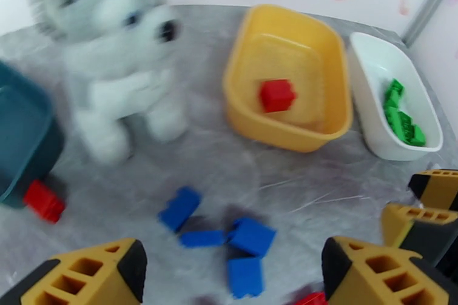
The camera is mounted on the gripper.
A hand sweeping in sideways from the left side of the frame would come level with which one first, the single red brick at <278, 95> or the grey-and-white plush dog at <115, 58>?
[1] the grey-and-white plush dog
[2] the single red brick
[1]
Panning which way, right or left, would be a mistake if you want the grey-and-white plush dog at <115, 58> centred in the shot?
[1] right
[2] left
[1]
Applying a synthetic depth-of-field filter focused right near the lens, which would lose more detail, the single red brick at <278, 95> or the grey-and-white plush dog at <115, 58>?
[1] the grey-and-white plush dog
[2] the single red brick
[2]
